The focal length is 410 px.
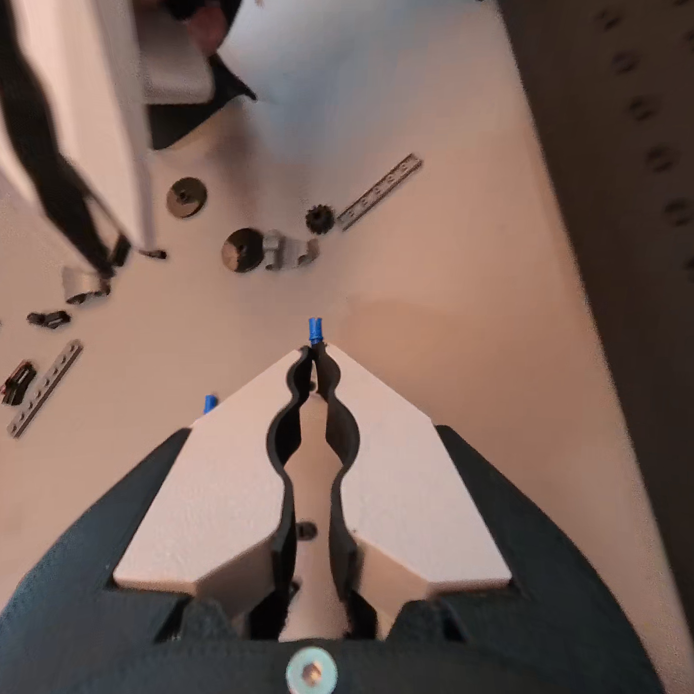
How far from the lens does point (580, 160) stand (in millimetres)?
178

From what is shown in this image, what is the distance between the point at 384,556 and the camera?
0.209 ft

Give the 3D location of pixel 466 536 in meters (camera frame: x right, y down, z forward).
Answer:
(0.020, 0.033, 0.068)

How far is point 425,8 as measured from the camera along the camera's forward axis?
0.232 meters

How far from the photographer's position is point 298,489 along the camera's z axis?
17.6 cm

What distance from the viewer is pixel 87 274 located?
230 mm

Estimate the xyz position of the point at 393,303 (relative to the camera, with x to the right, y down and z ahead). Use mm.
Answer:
(20, -18, 192)

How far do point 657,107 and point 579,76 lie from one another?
0.032 metres

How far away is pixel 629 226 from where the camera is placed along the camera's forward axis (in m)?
0.162

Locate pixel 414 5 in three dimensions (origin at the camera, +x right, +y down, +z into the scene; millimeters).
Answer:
(32, -171, 234)

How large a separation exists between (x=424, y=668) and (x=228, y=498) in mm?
43

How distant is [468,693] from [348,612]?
13.3 cm

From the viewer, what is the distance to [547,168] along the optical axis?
0.194m

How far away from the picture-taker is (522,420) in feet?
0.547

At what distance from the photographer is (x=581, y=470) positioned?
6.21 inches
